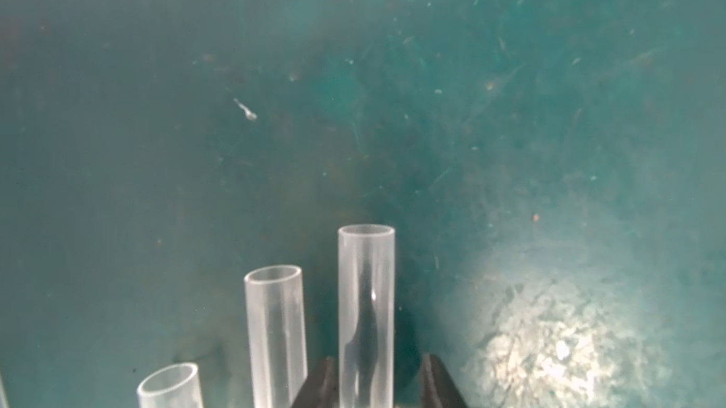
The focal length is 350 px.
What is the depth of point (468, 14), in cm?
8.9
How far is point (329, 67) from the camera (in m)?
0.093
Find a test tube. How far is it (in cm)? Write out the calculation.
Location: (366, 242)
Opposite edges: (339, 365), (392, 365)
Size in the image = 392 - 339 = 53 px
Physical size: about 1.4 cm
Distance = focal length * physical size / size in the image = 350 * 1.4 / 53 = 9.2 cm
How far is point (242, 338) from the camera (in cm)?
10.0
